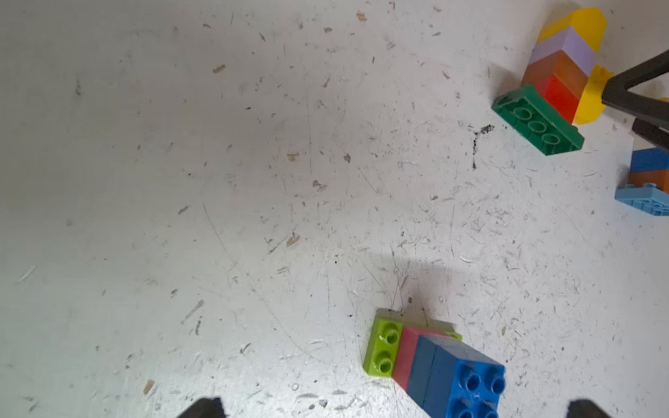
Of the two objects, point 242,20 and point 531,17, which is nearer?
point 242,20

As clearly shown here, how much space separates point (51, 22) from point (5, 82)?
0.030 metres

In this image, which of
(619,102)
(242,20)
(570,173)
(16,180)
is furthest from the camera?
(570,173)

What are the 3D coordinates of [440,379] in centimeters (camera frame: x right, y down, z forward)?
(5.3, 8.0, 16.6)

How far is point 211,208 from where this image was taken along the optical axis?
194 millimetres

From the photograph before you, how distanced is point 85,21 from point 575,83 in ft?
0.928

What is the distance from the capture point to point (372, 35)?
0.219m

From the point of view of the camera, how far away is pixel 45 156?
0.583 ft

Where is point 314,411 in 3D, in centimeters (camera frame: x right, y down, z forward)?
(-1.0, 11.1, 20.7)

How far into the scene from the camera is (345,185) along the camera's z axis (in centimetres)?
21.3

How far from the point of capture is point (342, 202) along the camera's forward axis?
0.698 ft

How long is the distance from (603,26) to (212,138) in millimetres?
284

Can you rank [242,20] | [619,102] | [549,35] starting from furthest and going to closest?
[549,35] → [619,102] → [242,20]

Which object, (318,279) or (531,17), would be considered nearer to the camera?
(318,279)

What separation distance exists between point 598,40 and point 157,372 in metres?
0.343

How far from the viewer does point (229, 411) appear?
195 millimetres

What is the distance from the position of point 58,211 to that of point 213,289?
71mm

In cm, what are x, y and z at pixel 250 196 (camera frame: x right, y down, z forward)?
(-4.2, -0.6, 19.9)

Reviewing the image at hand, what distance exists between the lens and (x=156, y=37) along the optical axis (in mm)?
189

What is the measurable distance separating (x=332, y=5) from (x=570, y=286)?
10.48 inches

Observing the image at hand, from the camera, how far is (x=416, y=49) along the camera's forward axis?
0.744 ft

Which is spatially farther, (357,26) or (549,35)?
(549,35)

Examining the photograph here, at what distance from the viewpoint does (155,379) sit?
0.612ft
